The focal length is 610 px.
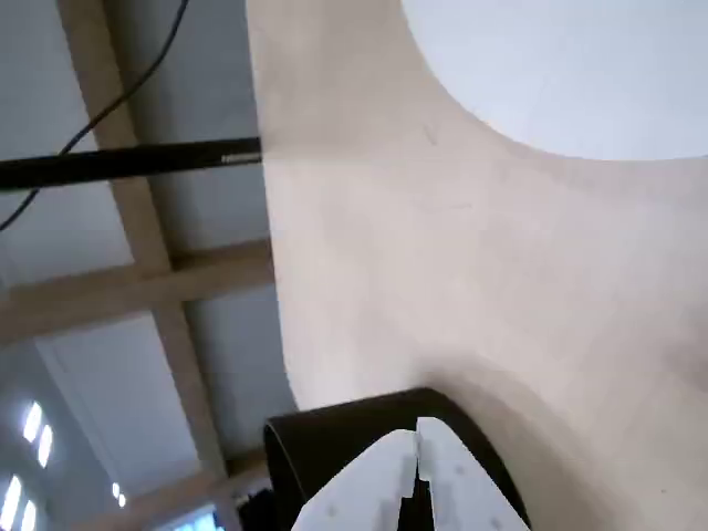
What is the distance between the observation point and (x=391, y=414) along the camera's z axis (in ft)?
0.766

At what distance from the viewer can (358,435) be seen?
22.3 cm

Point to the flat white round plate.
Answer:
(575, 66)
